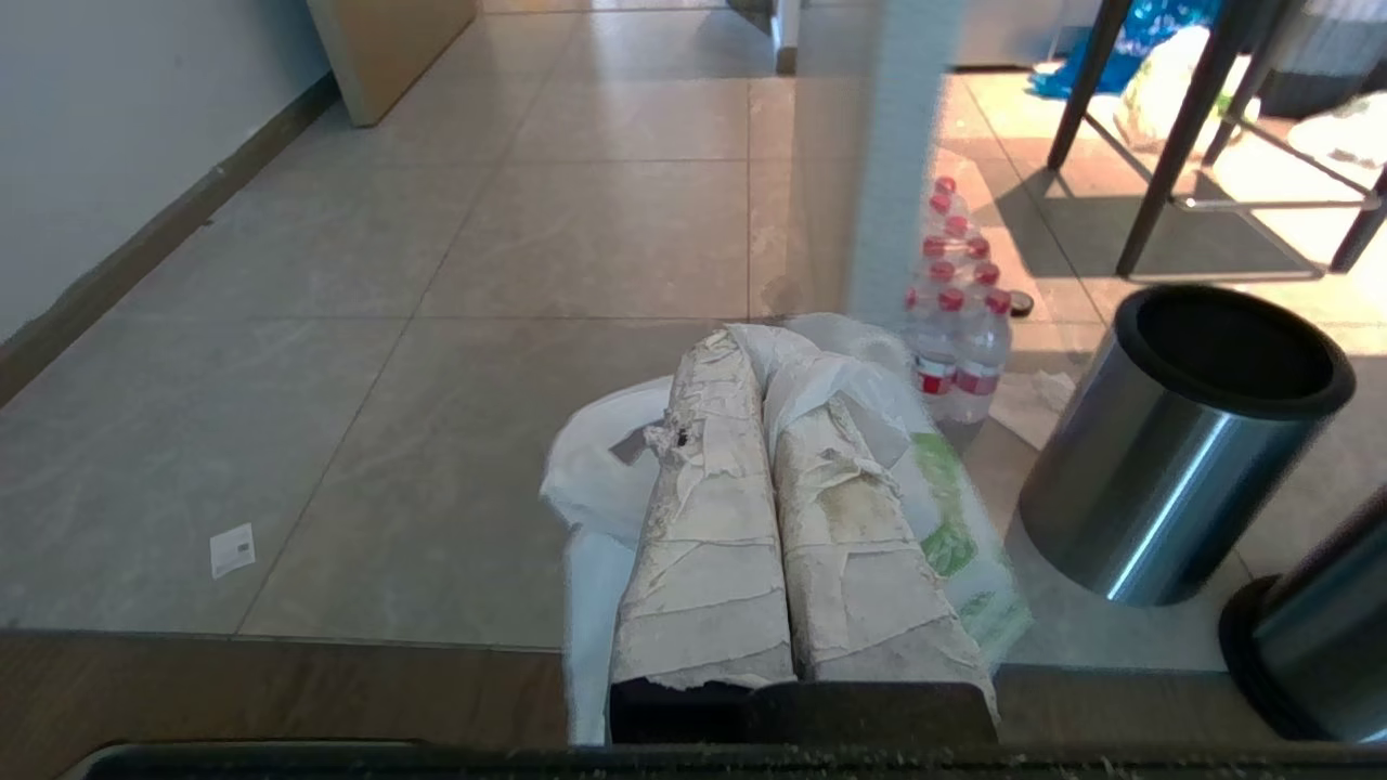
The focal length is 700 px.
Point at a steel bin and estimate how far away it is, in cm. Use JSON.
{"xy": [1182, 444], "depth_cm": 67.4}
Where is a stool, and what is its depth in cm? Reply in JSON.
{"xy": [1182, 118], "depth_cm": 109.3}
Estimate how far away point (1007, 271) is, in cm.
132.4
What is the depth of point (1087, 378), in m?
0.771
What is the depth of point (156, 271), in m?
1.423
